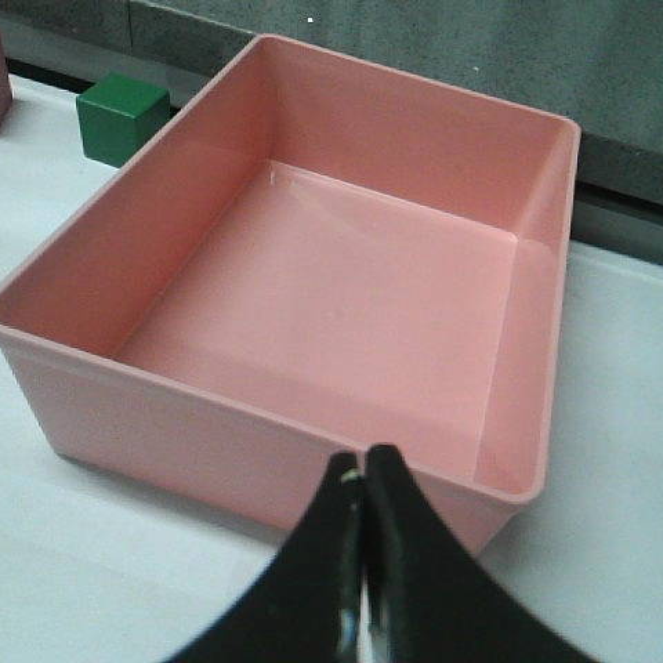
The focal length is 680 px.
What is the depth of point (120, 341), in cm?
39.6
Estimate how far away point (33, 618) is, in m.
0.29
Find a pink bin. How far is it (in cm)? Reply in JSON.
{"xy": [319, 270], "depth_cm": 47.4}
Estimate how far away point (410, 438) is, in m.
0.39
